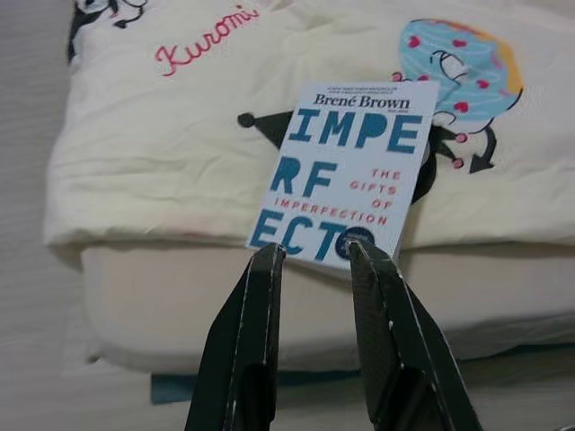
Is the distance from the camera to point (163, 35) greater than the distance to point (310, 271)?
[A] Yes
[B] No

A

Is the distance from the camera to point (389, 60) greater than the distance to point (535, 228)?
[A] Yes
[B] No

A

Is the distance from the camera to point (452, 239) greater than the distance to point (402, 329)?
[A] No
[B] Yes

B

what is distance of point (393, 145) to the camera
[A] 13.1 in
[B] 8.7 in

A

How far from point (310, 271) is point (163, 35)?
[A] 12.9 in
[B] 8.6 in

A

